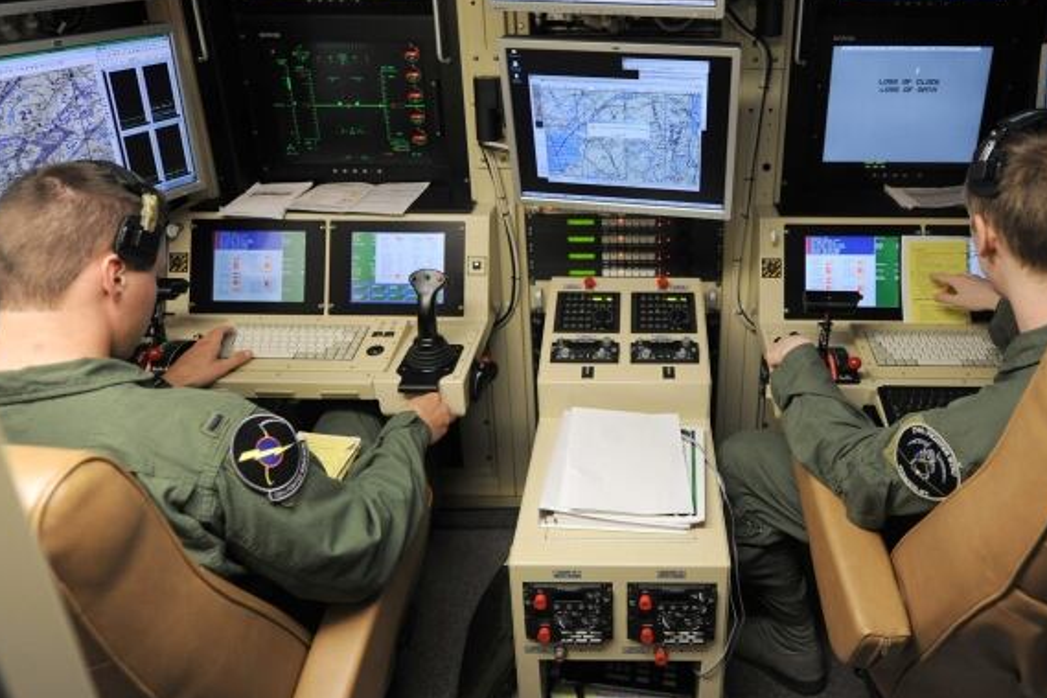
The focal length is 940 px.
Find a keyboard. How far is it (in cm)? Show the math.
Pixel: (300, 341)
Opposite edges: (234, 339), (361, 341)
Size in the image = sqrt((361 - 234)**2 + (341 - 339)**2) = 127 px
True size ~ 22.4 cm
Depth = focal length * true size / size in the image = 940 * 22.4 / 127 = 165.8 cm
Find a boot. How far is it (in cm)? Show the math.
Pixel: (779, 619)
Opposite edges: (759, 547), (803, 695)
Size in the image = sqrt((803 - 759)**2 + (695 - 547)**2) = 154 px
True size ~ 26.9 cm
Depth = focal length * true size / size in the image = 940 * 26.9 / 154 = 164.2 cm
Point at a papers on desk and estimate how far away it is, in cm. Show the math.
Pixel: (624, 474)
Opposite edges: (547, 472), (705, 477)
Size in the image = sqrt((705 - 547)**2 + (477 - 472)**2) = 158 px
True size ~ 23.9 cm
Depth = focal length * true size / size in the image = 940 * 23.9 / 158 = 142.2 cm
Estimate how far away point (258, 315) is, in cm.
175.3
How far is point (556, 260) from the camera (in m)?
1.840
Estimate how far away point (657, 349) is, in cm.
165.0
